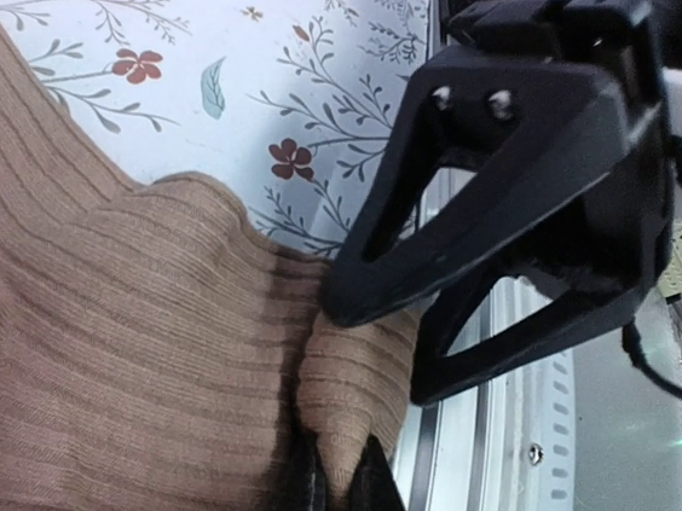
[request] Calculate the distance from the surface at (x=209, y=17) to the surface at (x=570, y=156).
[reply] Approximately 0.145 m.
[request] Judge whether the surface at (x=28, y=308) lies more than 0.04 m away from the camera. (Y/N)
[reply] Y.
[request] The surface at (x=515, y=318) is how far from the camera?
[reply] Approximately 0.183 m.
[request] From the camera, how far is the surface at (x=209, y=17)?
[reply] Approximately 0.143 m.
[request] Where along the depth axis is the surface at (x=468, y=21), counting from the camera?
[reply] Approximately 0.100 m.
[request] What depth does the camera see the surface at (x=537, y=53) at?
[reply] Approximately 0.083 m.
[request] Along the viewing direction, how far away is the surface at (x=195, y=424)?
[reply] Approximately 0.079 m.
